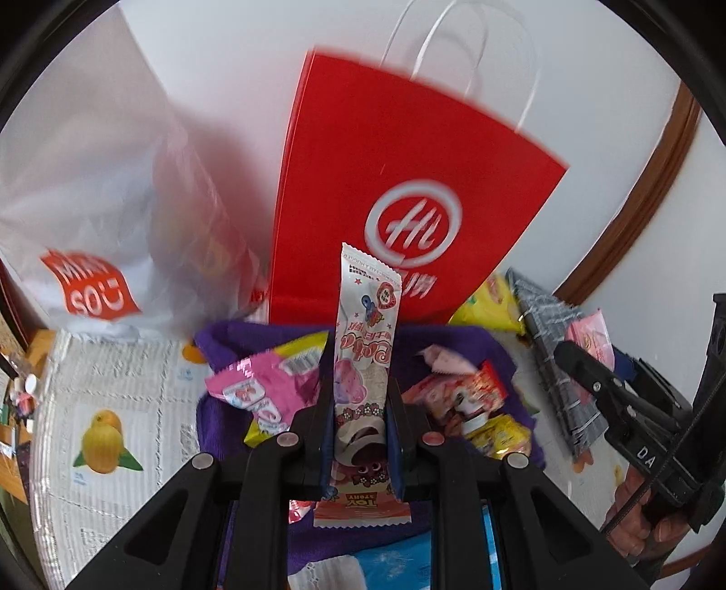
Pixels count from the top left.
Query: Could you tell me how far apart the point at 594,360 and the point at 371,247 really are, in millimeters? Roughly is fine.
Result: 192 mm.
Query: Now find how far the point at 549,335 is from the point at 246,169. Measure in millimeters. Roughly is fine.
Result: 492 mm.
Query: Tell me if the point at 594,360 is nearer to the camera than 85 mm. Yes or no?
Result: No.
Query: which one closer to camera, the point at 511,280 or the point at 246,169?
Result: The point at 246,169.
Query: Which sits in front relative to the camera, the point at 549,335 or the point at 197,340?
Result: The point at 197,340.
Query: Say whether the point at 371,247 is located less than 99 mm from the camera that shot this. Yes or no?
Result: No.
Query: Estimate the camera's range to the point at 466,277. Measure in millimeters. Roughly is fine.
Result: 281 mm.
